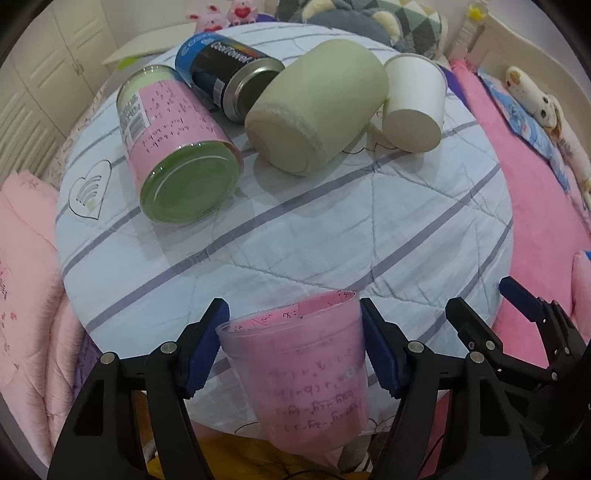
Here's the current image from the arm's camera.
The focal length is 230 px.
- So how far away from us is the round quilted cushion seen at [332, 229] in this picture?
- approximately 149 mm
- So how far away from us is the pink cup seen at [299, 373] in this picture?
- approximately 72 mm
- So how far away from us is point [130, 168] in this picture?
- approximately 101 mm
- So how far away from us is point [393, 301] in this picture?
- approximately 134 mm
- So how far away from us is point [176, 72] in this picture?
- approximately 134 mm
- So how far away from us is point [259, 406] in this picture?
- approximately 78 mm
